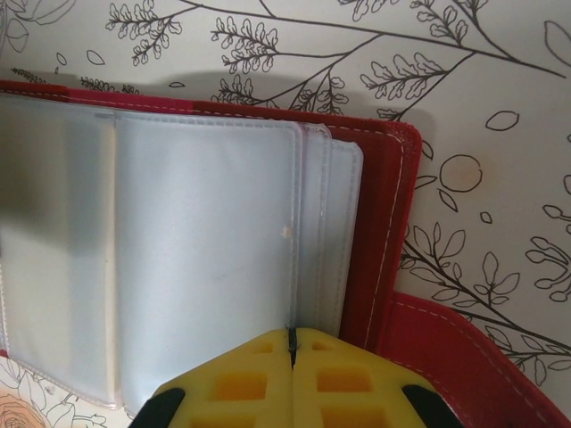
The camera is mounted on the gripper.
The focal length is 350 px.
Operator: What's the depth of pixel (253, 34) in this frame? Roughly is fine.
Robot: 9 centimetres
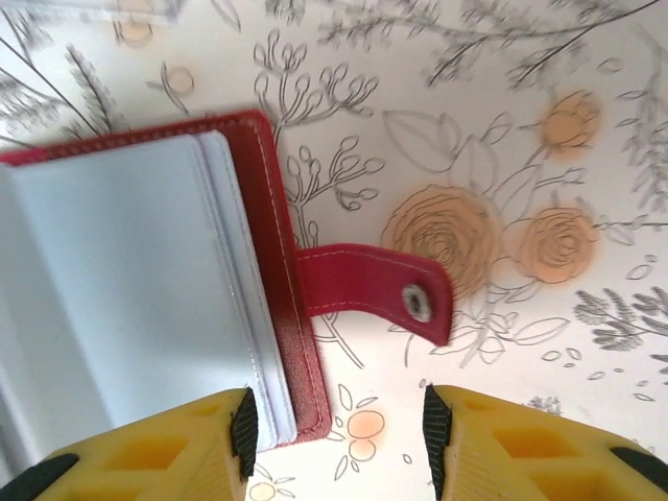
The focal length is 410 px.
Operator: What's the depth of pixel (320, 269) in this frame? Roughly is fine.
Robot: 12 centimetres
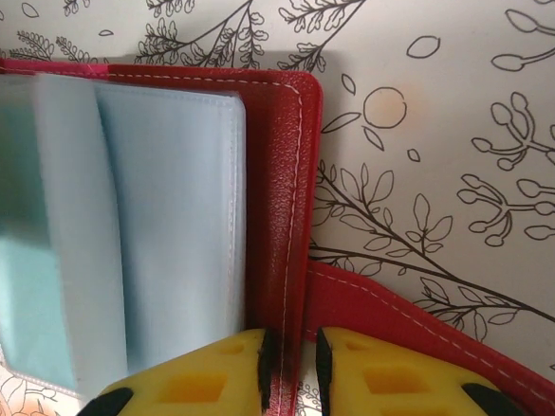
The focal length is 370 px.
Operator: What's the depth of pixel (360, 180) in this frame? Roughly is fine.
Robot: 8 centimetres
